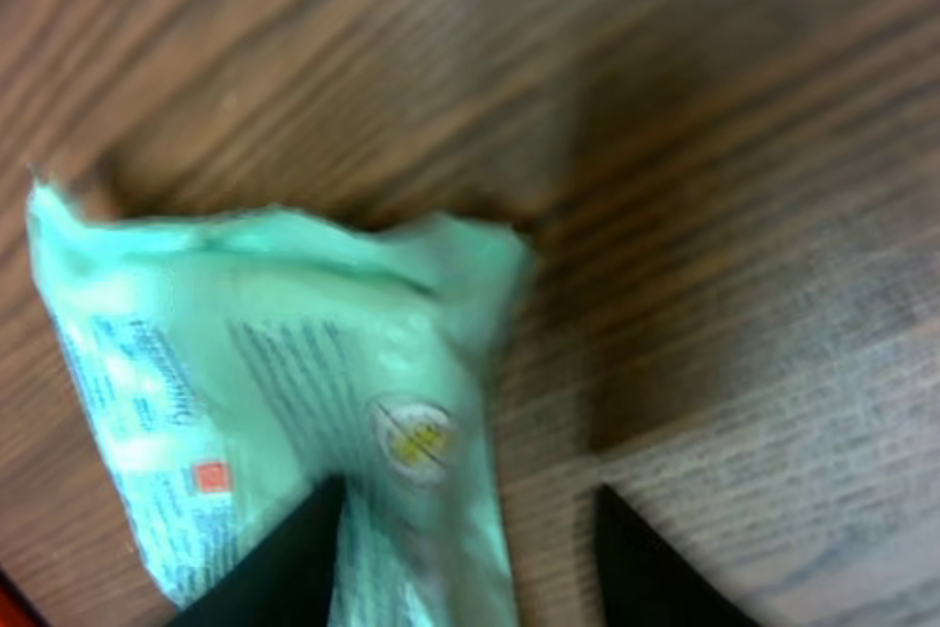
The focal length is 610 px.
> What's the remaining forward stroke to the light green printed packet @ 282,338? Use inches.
0.5
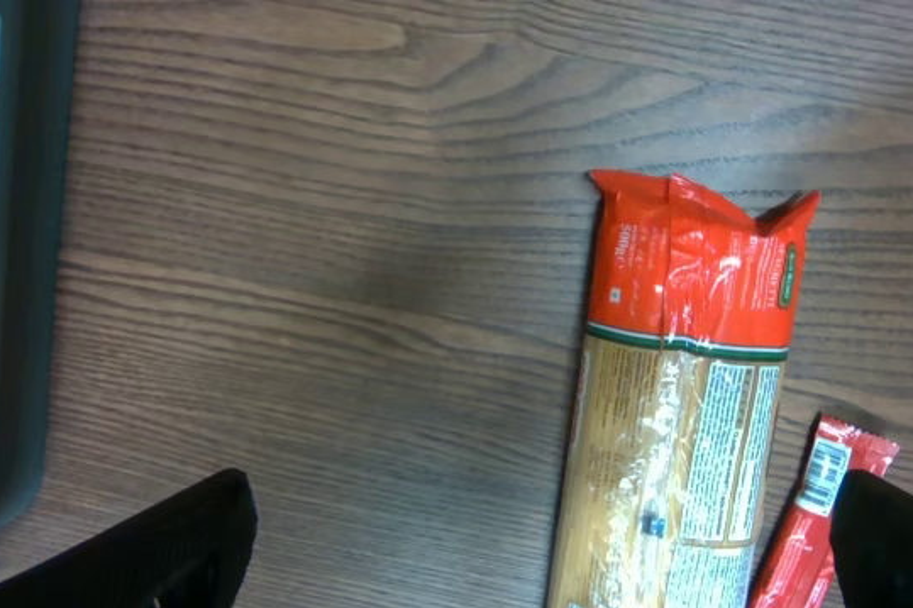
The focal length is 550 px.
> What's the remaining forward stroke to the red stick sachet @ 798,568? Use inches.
3.9
